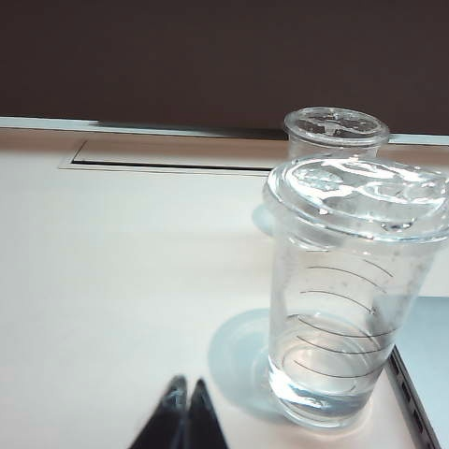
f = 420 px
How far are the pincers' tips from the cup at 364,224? about 11.3 cm
